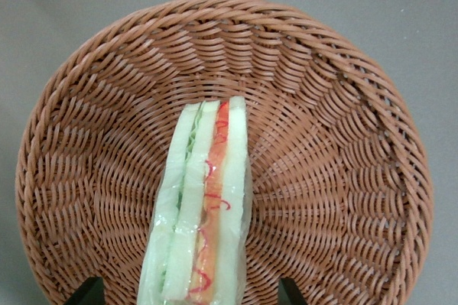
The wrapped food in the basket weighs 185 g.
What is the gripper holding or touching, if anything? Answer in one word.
Nothing

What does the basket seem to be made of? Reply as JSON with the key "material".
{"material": "woven wicker or wicker-like plastic"}

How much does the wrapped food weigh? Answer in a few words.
185 g

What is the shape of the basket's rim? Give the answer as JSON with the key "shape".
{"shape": "round"}

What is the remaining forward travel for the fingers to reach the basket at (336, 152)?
Only counting the approach direction, the basket at (336, 152) is forward of the fingertip plane by 0.079 m.

